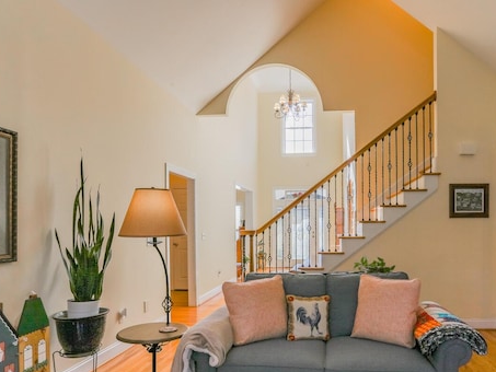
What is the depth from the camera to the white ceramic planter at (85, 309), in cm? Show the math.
Opposite edges: (67, 308), (99, 309)
True size parallel to the image plane ≈ 23.5 cm
Size in the image = √((99 − 67)² + (309 − 308)²) = 32 px
Focal length ≈ 400 px
Distance = focal length × true size / size in the image = 400 × 23.5 / 32 = 293.8 cm
